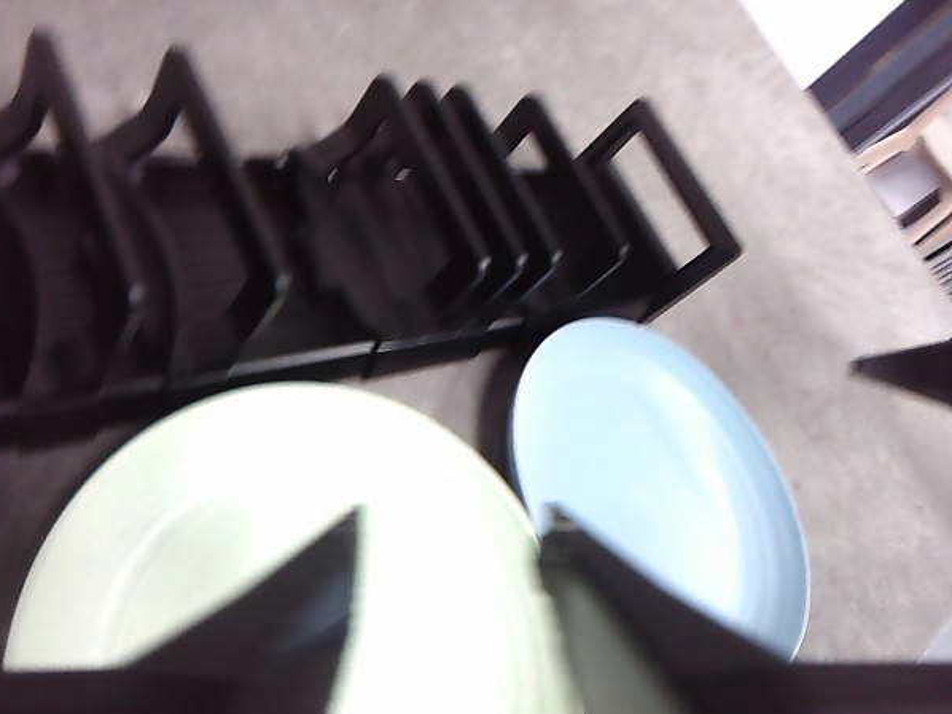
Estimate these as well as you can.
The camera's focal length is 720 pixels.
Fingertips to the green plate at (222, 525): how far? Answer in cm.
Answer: about 15.7 centimetres
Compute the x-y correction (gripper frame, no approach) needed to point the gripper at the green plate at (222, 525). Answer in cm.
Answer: left by 8.4 centimetres / down by 6.9 centimetres
